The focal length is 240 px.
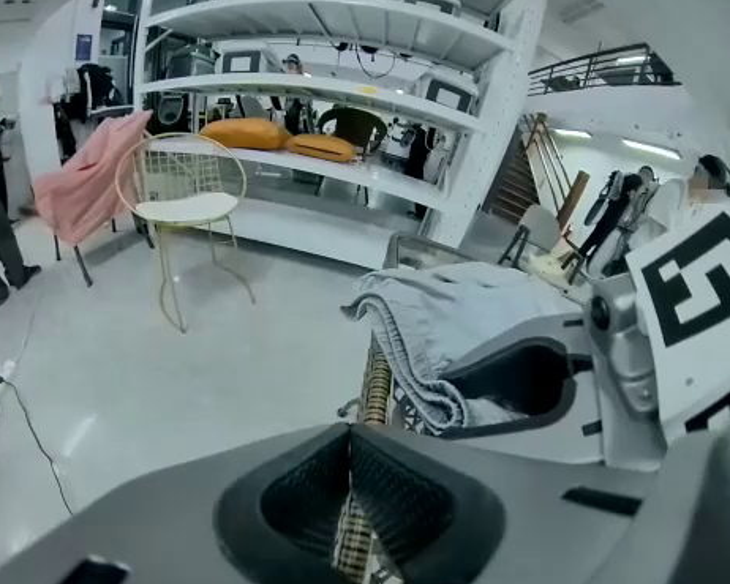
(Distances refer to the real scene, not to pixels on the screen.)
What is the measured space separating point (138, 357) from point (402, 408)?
1093 mm

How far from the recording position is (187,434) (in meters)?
0.571

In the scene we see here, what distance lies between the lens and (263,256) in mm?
1457

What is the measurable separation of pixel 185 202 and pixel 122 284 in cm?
67.3

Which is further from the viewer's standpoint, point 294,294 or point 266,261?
point 266,261

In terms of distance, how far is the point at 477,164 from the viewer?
3.422 ft

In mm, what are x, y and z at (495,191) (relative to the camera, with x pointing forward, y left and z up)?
(3337, -1995, 1540)

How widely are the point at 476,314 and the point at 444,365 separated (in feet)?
0.391

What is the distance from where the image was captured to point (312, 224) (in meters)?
1.602

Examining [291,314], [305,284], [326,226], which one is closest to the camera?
[291,314]

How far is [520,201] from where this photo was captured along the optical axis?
3923 millimetres

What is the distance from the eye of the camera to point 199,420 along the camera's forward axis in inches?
24.46

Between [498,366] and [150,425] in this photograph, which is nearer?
[498,366]

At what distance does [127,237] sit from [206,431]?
5.434 feet

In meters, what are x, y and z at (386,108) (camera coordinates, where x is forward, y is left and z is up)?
(1.342, -0.156, 1.183)

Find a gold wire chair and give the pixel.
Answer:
(188, 198)

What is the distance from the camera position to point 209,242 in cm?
144.2

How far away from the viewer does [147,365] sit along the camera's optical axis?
2.262 ft
